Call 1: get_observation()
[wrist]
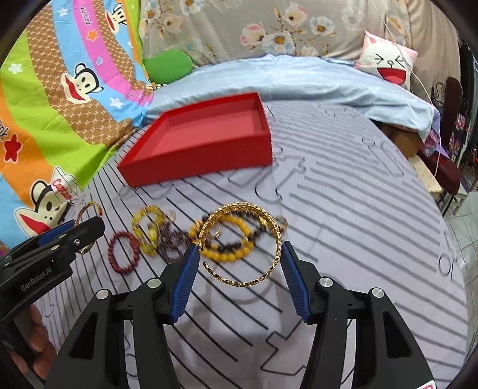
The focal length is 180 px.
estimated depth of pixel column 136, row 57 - 0.666 meters
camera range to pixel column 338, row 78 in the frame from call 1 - 0.518 meters
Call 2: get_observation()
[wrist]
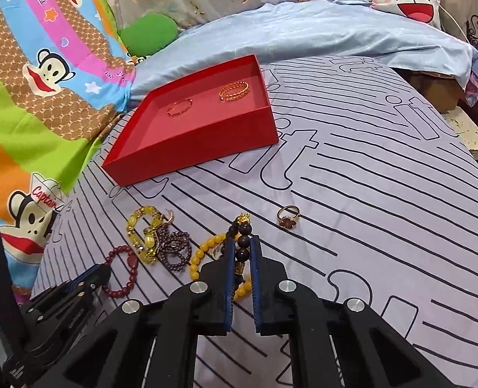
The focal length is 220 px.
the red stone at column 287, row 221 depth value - 0.177 meters
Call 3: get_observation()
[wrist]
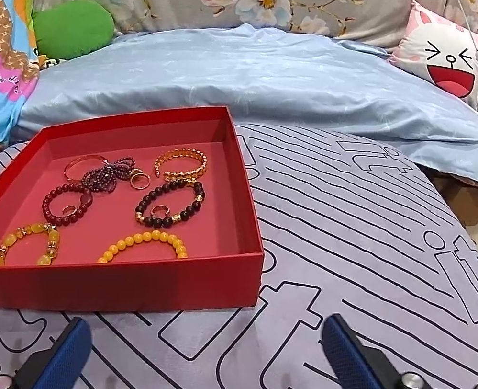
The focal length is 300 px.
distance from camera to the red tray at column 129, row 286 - 0.154 meters
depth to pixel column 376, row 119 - 0.495 meters
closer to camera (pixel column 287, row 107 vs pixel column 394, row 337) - Pixel column 394, row 337
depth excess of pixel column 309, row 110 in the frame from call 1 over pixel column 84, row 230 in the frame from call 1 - 0.264 meters
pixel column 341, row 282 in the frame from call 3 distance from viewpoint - 0.201 meters
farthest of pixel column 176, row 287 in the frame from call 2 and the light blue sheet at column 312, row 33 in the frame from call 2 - The light blue sheet at column 312, row 33 in the frame from call 2
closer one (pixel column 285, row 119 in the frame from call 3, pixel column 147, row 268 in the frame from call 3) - Pixel column 147, row 268 in the frame from call 3
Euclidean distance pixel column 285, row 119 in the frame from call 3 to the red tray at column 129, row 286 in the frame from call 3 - 0.408 meters
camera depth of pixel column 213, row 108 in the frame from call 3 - 0.342 meters
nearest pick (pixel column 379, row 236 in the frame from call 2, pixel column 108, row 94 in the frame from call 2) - Pixel column 379, row 236 in the frame from call 2
